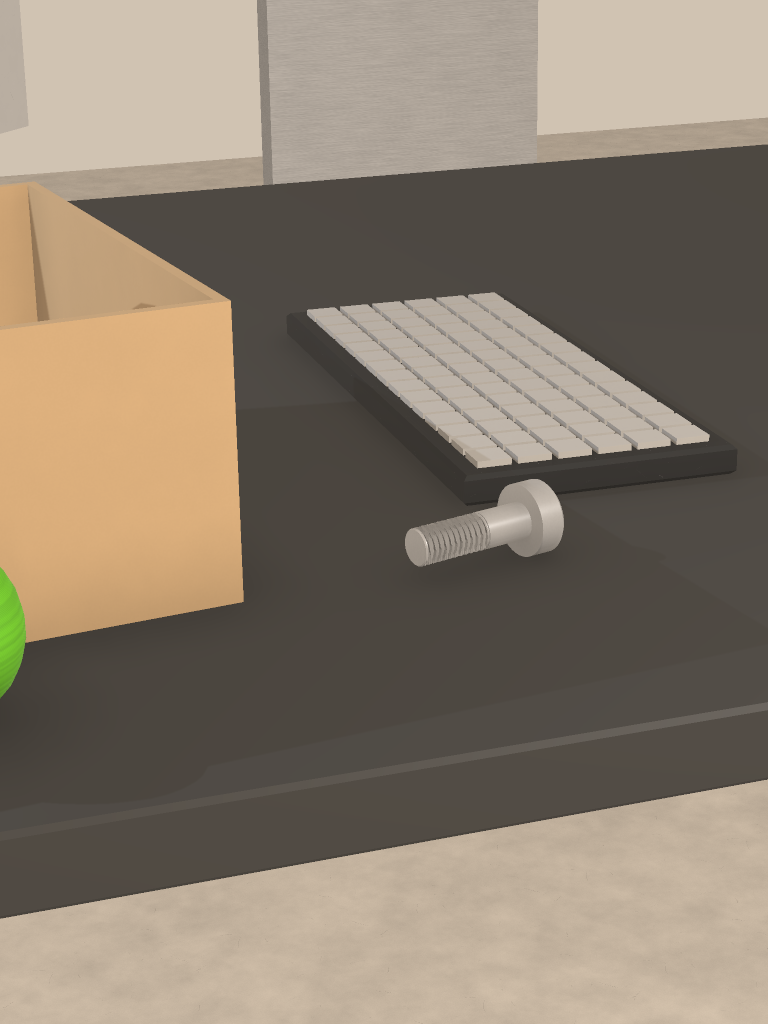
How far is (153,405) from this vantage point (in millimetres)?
773

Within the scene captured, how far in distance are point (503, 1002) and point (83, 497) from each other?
3.623 ft

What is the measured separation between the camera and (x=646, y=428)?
957mm

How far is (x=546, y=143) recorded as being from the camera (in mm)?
5595

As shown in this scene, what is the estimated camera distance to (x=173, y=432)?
78.0 cm

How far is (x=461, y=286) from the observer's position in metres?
1.28

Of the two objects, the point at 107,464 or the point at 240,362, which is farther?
the point at 240,362

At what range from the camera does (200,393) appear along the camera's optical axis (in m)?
0.78

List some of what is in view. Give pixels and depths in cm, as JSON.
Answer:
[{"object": "bolt", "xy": [509, 523], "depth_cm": 83.9}]

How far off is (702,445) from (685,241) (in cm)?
47.7

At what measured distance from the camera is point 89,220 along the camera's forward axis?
910 millimetres

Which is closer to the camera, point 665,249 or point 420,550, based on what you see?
point 420,550

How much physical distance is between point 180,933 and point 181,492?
45.90 inches

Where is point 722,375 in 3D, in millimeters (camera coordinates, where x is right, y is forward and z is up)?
(177, 1095, 71)

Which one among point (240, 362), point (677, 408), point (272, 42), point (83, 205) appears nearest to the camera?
point (677, 408)

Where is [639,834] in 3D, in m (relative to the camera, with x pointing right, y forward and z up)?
(0.249, 2.041, -0.314)

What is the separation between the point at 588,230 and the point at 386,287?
20.5 cm

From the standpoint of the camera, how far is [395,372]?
104.9 cm
